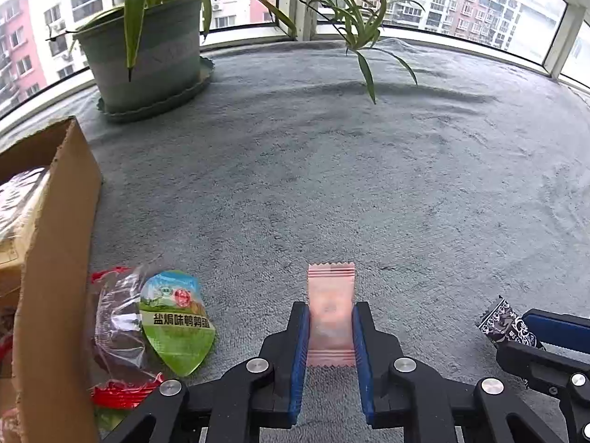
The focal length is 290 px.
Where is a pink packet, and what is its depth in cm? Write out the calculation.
Pixel: (329, 281)
Opposite edges: (331, 263), (331, 365)
Span in the image = 365 − 263 = 102 px
Physical span ≈ 4.6 cm
Depth = focal length × physical span / span in the image = 290 × 4.6 / 102 = 13.1 cm
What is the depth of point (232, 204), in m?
0.179
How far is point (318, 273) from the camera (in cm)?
13.1
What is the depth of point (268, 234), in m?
0.169
